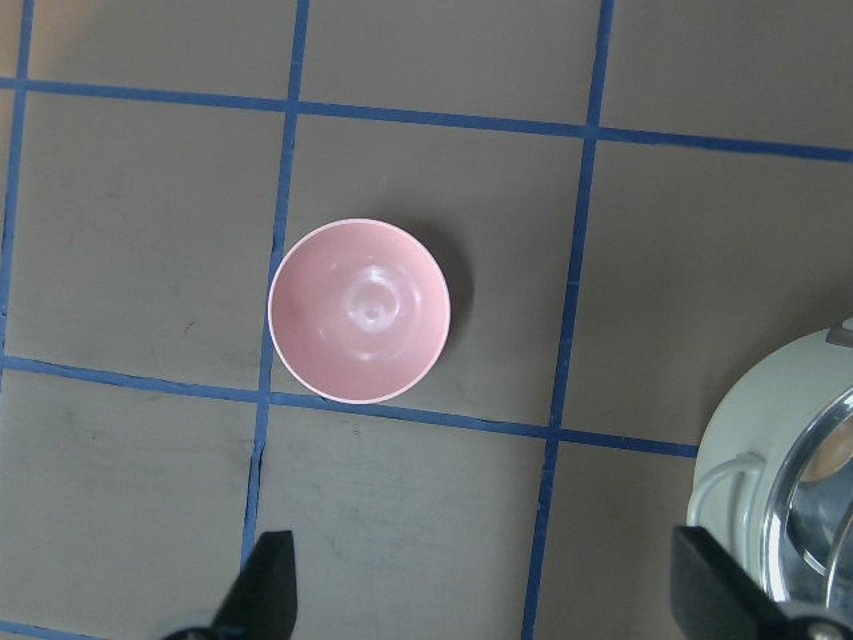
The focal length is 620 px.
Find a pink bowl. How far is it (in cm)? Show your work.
Location: (360, 300)
Edges: (294, 246), (423, 376)
Size in the image = √((423 − 294)² + (376 − 246)²) = 183 px
True size ≈ 13.3 cm
Depth = focal length × true size ÷ size in the image = 620 × 13.3 ÷ 183 = 45.1 cm
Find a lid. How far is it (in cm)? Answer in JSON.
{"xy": [807, 527], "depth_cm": 43.6}
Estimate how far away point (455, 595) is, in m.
0.505
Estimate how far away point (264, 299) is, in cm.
50.8
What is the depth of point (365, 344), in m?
0.493
